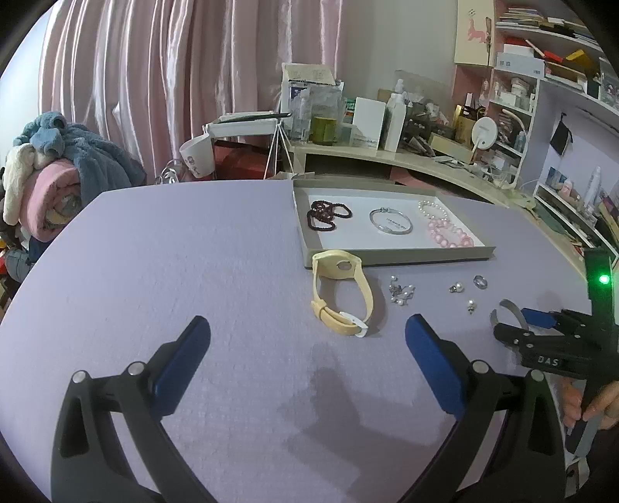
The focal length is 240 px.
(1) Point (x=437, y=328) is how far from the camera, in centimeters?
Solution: 20.3 centimeters
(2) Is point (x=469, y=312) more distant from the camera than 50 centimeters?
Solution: no
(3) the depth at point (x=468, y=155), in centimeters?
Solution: 85.1 centimeters
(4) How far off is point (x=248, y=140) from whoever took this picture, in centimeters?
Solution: 84.6 centimeters
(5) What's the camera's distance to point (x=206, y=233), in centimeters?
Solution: 29.5 centimeters
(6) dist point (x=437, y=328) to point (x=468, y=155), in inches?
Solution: 40.7 inches
